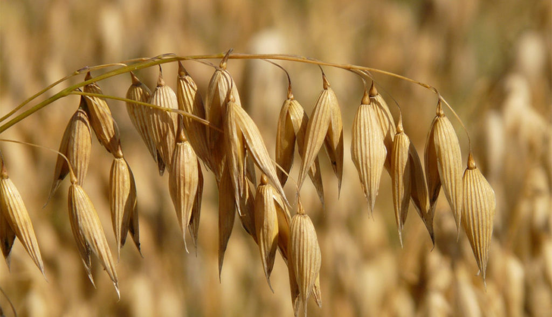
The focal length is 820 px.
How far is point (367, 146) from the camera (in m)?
0.147
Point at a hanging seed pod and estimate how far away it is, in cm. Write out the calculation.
Location: (478, 212)
Endpoints: (470, 153), (484, 280)
Size in pixels = √((484 − 470)² + (280 − 153)²) = 128 px
Physical size ≈ 2.3 cm
Distance = focal length × physical size / size in pixels = 820 × 2.3 / 128 = 14.7 cm
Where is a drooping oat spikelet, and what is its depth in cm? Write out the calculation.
Location: (447, 162)
Endpoints: (439, 101), (459, 232)
Size in pixels = √((459 − 439)² + (232 − 101)²) = 133 px
Physical size ≈ 2.4 cm
Distance = focal length × physical size / size in pixels = 820 × 2.4 / 133 = 14.8 cm
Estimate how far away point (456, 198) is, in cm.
14.6
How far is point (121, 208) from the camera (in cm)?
14.6
